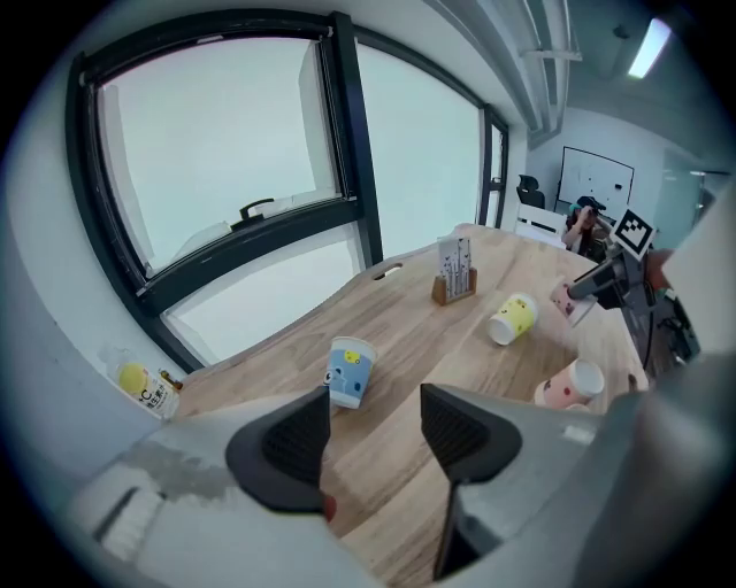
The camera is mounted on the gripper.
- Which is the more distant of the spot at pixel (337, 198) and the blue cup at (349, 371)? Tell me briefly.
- The spot at pixel (337, 198), I'd say.
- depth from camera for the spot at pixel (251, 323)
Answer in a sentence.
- It's about 0.62m away.
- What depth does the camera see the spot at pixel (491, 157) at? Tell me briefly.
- 1.29m, roughly.
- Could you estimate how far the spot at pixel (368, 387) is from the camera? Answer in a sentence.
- I'd estimate 0.25m.
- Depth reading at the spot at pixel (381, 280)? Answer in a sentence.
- Its depth is about 0.48m.
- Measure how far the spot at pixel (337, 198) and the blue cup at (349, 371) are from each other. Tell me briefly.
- Approximately 0.69m.
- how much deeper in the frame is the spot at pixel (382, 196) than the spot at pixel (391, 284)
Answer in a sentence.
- The spot at pixel (382, 196) is farther by 0.32m.
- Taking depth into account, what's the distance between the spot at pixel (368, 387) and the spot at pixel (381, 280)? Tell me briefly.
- roughly 0.30m
